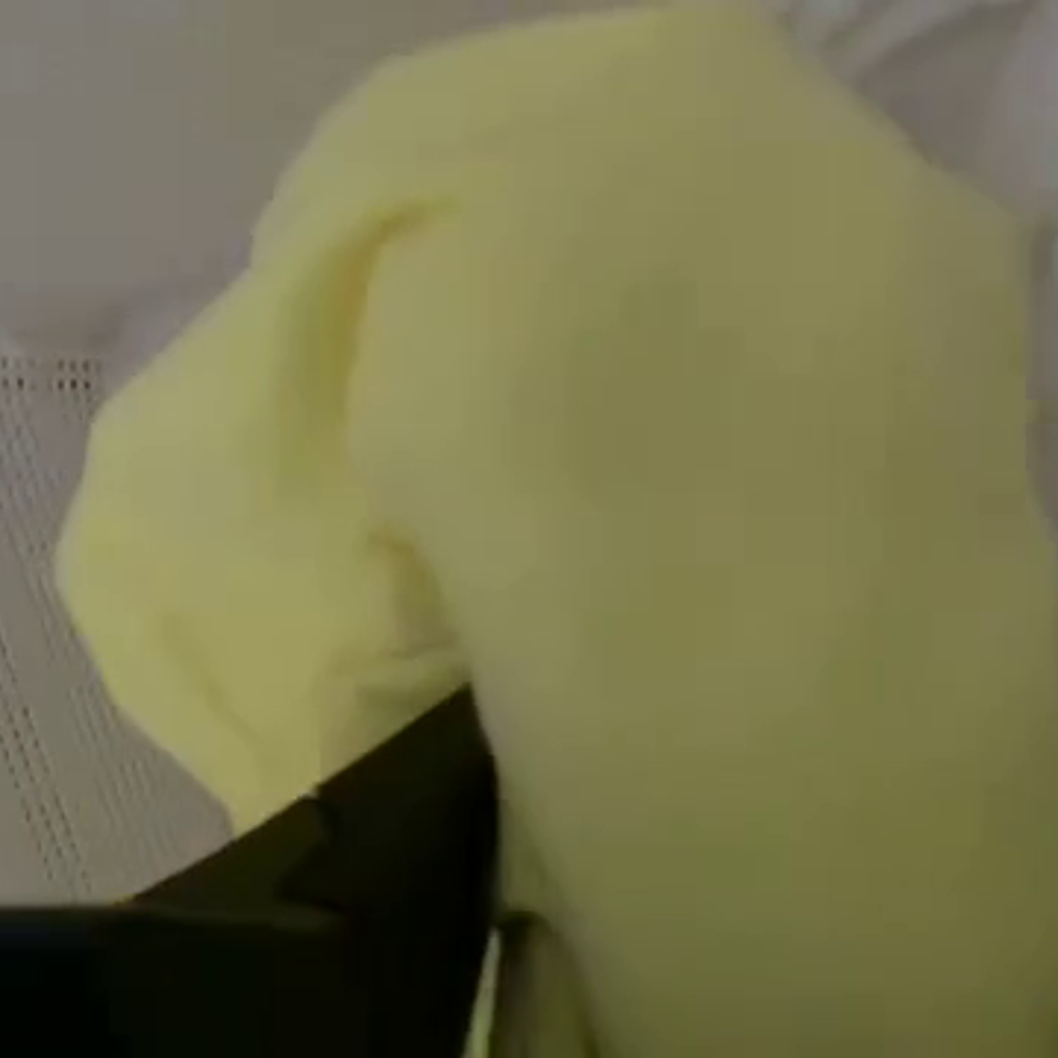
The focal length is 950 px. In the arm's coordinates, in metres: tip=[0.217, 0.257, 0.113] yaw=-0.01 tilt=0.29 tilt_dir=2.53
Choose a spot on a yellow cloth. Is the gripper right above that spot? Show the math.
Yellow cloth: pixel (574, 442)
Spot straight below the gripper: (698, 704)
Error right in the image: about -0.004 m
Error up in the image: about 0.033 m
Image right, in the arm's axes = (cos(yaw), sin(yaw)) = (cos(-0.01), sin(-0.01)) = (1.000, -0.010)
Image up, in the arm's axes = (-sin(yaw), cos(yaw)) = (0.010, 1.000)
Move = error right * image right + error up * image up = -0.004 * (1.000, -0.010) + 0.033 * (0.010, 1.000) = (-0.004, 0.033) m
Target = tip + move = (0.217, 0.257) + (-0.004, 0.033) = (0.213, 0.290) m
Distance to move = sqrt((-0.004)^2 + 0.033^2) = 0.033 m
Lined up (within 0.02 m)? 0.033 >= 0.02, so no
